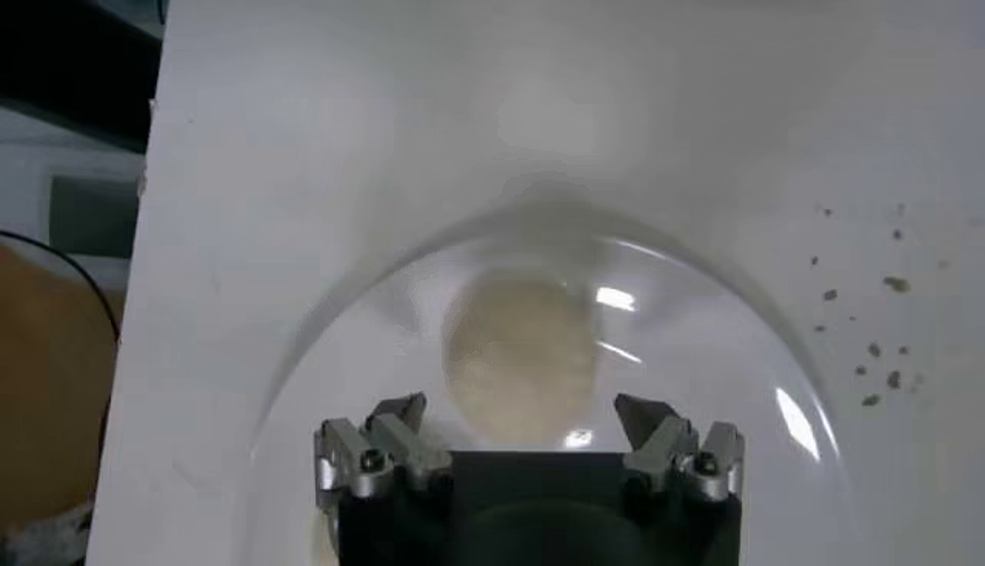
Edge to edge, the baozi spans 85mm.
